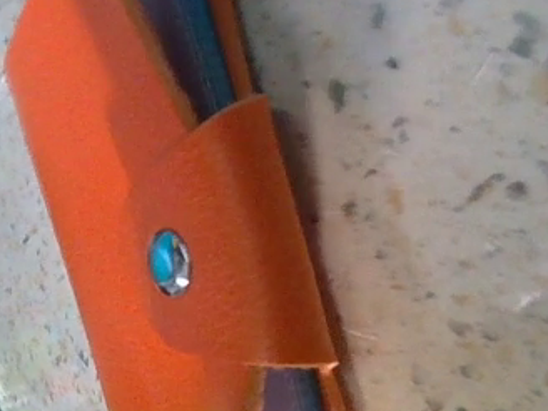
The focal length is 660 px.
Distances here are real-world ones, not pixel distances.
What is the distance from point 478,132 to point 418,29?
1.5 cm

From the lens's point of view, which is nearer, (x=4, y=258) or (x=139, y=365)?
(x=139, y=365)

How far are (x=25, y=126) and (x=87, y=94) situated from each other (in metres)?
0.035

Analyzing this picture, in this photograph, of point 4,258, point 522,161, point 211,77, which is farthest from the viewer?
point 4,258

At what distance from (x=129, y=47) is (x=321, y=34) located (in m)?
0.027

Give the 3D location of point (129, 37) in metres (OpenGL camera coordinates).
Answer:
(-0.020, 0.023, -0.093)

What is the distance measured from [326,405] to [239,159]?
1.64 inches

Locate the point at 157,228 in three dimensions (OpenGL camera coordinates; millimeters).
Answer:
(-17, -3, -96)

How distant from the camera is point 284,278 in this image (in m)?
0.085

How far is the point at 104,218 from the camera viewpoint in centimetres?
11.3

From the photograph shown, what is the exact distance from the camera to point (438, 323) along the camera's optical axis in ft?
0.285

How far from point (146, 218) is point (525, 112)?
0.177 ft

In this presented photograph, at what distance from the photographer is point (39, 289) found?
19.6 cm

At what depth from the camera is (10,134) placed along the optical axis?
188 millimetres

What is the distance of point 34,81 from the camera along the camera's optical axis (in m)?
0.123

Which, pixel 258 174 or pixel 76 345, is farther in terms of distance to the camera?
pixel 76 345

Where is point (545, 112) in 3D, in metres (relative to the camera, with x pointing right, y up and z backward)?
(0.028, 0.010, -0.072)

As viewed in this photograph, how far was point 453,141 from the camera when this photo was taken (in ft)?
0.264

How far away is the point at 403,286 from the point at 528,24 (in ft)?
0.119

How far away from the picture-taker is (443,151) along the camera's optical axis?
0.082 metres

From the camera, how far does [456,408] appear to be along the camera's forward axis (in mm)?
87

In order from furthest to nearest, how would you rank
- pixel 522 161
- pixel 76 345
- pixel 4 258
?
1. pixel 4 258
2. pixel 76 345
3. pixel 522 161

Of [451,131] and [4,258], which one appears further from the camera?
[4,258]
